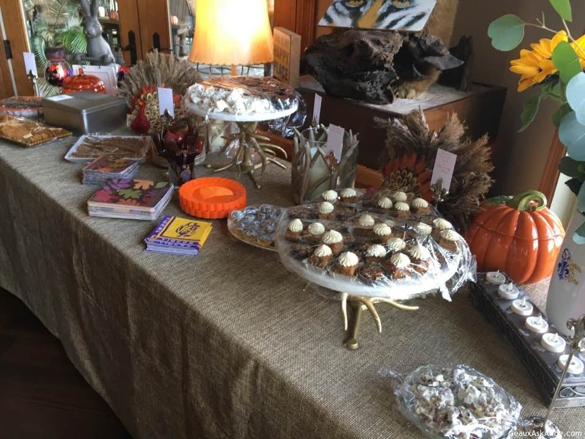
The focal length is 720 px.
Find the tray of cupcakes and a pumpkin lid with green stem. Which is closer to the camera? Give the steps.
Tray of cupcakes: pixel (373, 246), depth ≈ 126.7 cm
Pumpkin lid with green stem: pixel (520, 216), depth ≈ 140.6 cm
Depths: 126.7 < 140.6
Answer: tray of cupcakes
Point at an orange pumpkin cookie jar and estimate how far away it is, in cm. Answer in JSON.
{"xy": [517, 237], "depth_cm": 140.2}
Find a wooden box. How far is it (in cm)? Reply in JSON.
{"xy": [433, 107], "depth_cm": 188.8}
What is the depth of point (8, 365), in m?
2.040
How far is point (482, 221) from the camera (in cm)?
143.7
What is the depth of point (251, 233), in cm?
151.0
